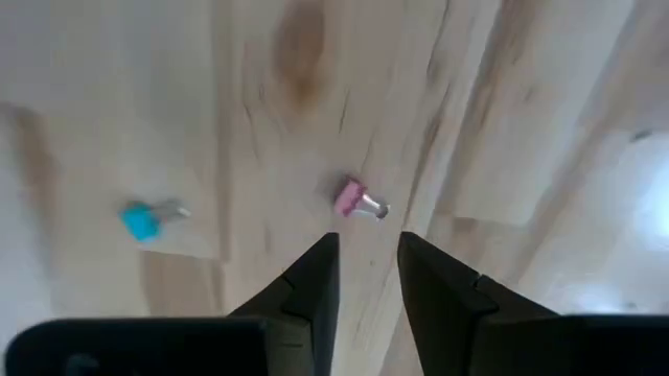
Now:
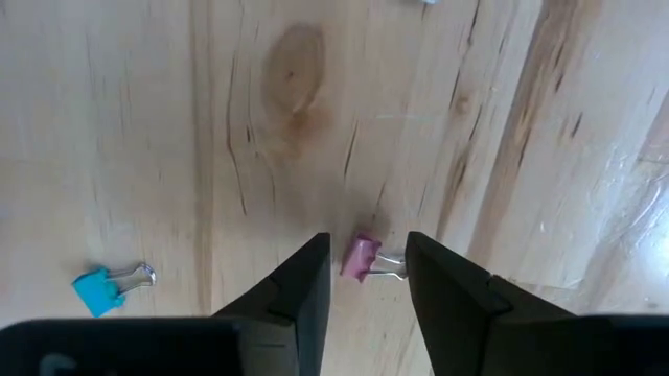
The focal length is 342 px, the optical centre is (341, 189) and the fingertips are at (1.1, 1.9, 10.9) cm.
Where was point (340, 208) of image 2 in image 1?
[335, 158]
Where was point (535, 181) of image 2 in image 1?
[495, 138]
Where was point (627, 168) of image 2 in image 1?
[570, 129]
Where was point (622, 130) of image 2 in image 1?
[567, 97]
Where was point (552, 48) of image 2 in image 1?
[511, 29]
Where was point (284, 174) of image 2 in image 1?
[290, 130]
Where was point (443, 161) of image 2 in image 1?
[420, 122]
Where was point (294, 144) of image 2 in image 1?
[298, 105]
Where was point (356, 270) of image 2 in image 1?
[343, 208]
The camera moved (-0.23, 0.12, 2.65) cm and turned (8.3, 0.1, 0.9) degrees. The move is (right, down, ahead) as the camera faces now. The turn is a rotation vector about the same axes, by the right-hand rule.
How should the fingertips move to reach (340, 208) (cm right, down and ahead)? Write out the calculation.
Same point in image 1: (335, 158)
Lens distortion: small
Corrected for the turn = (335, 158) rotated by (-8.3, -0.1, -0.9) degrees = (334, 208)
Disparity in x = 334 - 340 = -6 px, too small to triangulate
Depth ≈ 11.3 cm
Right of the camera = (x - centre x) · depth / focal length = (340 - 341) · 11.3 / 342 = 0.0 cm
Down from the camera = (y - centre y) · depth / focal length = (208 - 189) · 11.3 / 342 = 0.6 cm
Offset = (right, down, depth) - fingertips = (0.0, 0.6, 11.3) - (1.1, 1.9, 10.9) = (-1.1, -1.3, 0.4) cm
Between the fingers? maybe
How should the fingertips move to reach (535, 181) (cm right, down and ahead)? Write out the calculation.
Same point in image 1: (495, 138)
Lens distortion: small
Corrected for the turn = (495, 138) rotated by (-8.3, -0.1, -0.9) degrees = (492, 186)
Disparity in x = 492 - 535 = -43 px
Pixels from centre = 492 - 341 = 151 px
Depth = (focal length · move right - pixels from centre · move ahead) / disparity = (342 · (-0.23) - 151 · 2.65) / (-43) = (-78.66 - 400.15) / (-43) = -478.81 / (-43) = 11.1 cm
Right of the camera = (x - centre x) · depth / focal length = (535 - 341) · 11.1 / 342 = 6.3 cm
Down from the camera = (y - centre y) · depth / focal length = (181 - 189) · 11.1 / 342 = -0.3 cm
Offset = (right, down, depth) - fingertips = (6.3, -0.3, 11.1) - (1.1, 1.9, 10.9) = (5.2, -2.2, 0.2) cm
Between the fingers? no
